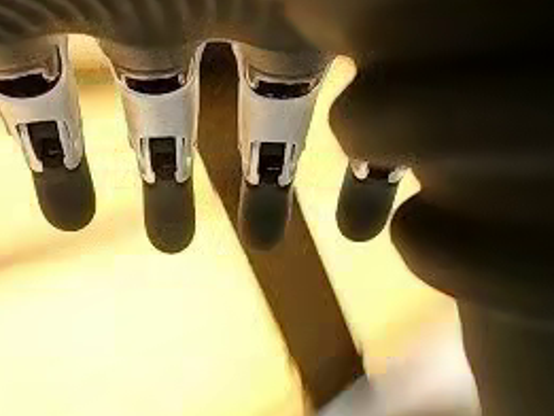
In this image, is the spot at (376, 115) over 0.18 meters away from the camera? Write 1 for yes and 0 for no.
0
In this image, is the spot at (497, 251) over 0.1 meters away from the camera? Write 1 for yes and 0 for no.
0
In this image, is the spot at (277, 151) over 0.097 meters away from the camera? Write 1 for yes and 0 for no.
1
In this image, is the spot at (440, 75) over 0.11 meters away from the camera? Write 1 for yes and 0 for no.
0
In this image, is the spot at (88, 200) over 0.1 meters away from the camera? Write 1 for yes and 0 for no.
1
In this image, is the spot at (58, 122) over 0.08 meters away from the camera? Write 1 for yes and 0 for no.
1
